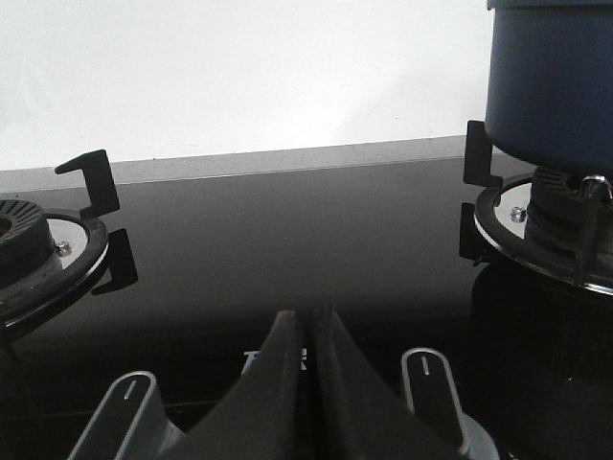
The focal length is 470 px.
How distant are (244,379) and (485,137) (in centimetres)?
32.2

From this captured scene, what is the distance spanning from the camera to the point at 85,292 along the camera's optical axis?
30.0cm

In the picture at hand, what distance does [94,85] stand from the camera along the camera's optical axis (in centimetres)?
51.8

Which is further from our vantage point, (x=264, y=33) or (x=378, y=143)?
(x=378, y=143)

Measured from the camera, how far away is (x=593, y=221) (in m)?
0.236

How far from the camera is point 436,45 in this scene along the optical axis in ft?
1.669

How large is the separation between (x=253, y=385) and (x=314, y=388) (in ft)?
0.073

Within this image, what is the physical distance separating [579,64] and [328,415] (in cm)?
21.4

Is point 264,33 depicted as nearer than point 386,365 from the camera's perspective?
No

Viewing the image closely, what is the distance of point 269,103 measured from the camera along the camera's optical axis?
1.743 ft

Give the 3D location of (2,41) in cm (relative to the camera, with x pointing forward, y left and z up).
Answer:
(49.7, 31.8, 17.7)

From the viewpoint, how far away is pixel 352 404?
0.066 metres

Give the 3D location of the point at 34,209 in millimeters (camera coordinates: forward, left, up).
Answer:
(331, 189, 1)

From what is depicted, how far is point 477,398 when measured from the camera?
0.200m

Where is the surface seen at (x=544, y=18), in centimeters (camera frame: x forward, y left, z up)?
(22.7, -11.3, 9.1)

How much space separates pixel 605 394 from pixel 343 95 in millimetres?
399

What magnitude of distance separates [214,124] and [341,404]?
50.2 cm

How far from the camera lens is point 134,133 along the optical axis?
542mm

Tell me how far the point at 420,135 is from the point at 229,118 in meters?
0.221

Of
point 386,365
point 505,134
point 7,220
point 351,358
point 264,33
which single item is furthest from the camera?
point 264,33

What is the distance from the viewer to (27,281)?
294 mm

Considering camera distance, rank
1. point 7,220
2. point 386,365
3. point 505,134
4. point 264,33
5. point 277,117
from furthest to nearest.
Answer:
point 277,117
point 264,33
point 7,220
point 505,134
point 386,365

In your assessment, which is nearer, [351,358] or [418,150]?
[351,358]
